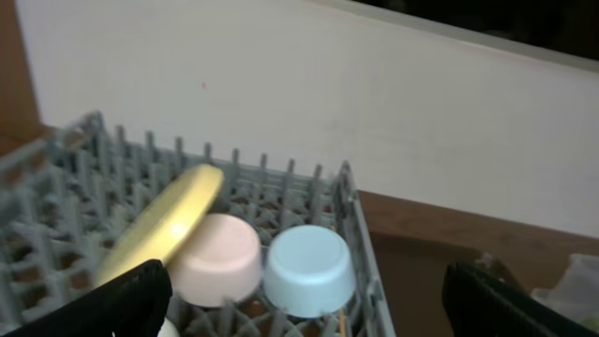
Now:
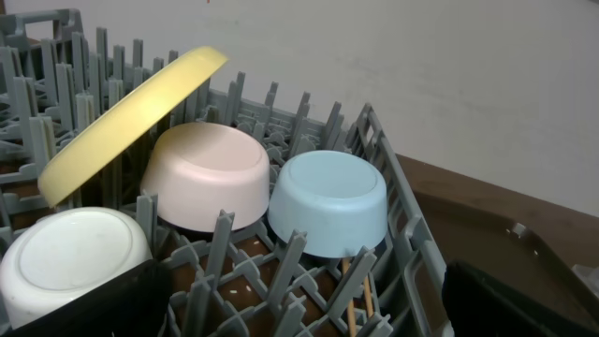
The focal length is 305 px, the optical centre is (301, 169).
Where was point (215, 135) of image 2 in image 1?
[217, 227]
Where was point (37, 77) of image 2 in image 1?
[72, 170]
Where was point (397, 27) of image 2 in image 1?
[364, 93]
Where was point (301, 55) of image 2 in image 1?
[286, 122]
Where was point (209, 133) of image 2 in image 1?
[212, 226]
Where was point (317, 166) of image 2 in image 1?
[296, 244]
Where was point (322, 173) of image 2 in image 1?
[300, 251]
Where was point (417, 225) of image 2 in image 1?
[375, 285]
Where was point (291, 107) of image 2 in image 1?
[282, 166]
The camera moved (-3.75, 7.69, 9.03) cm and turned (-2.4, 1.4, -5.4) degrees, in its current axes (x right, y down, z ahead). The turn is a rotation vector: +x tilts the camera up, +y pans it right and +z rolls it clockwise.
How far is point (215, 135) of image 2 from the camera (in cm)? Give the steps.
Match in image 1: (217, 227)
Lens distortion: small
Without the rotation = (217, 227) rotated by (2.4, -1.4, 5.4) degrees = (205, 206)
Disparity in y = 206 − 135 = 71 px
Pixels from centre = 206 − 169 = 37 px
Depth = (focal length × move down − pixels from centre × move ahead) ÷ disparity = (305 × 7.69 − 37 × 9.03) ÷ 71 = (2345.45 − 334.11) ÷ 71 = 2011.34 ÷ 71 = 28.3 cm
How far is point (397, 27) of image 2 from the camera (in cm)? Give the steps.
Match in image 1: (364, 93)
Lens distortion: small
Without the rotation = (364, 93) rotated by (2.4, -1.4, 5.4) degrees = (364, 86)
Disparity in y = 86 − 27 = 59 px
Pixels from centre = 86 − 169 = -83 px
Depth = (focal length × move down − pixels from centre × move ahead) ÷ disparity = (305 × 7.69 − (-83) × 9.03) ÷ 59 = (2345.45 − (-749.49)) ÷ 59 = 3094.94 ÷ 59 = 52.5 cm
